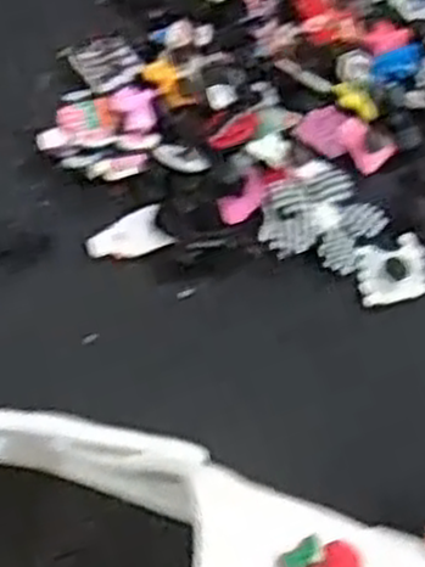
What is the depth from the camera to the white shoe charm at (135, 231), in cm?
41.6
